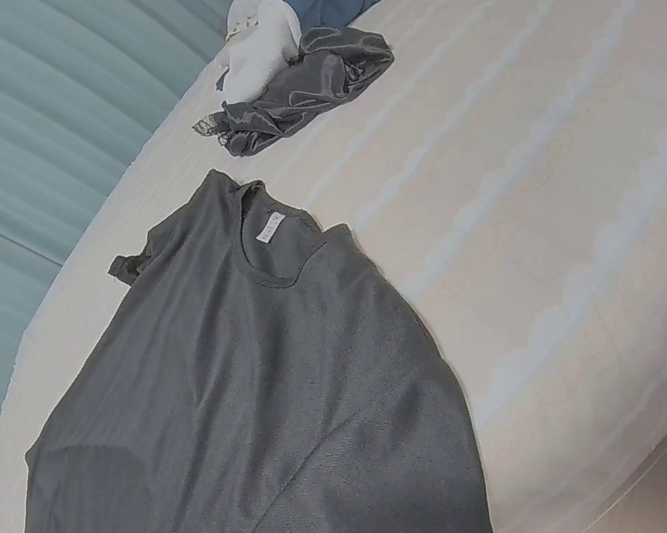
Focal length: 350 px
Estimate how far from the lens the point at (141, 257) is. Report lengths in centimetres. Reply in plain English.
In camera coordinates, the point at (141, 257) has a depth of 49.5 cm.

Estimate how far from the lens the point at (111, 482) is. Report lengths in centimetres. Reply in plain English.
In camera coordinates, the point at (111, 482) has a depth of 25.4 cm.

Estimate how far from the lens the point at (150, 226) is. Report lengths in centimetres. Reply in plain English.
In camera coordinates, the point at (150, 226) has a depth of 60.6 cm.

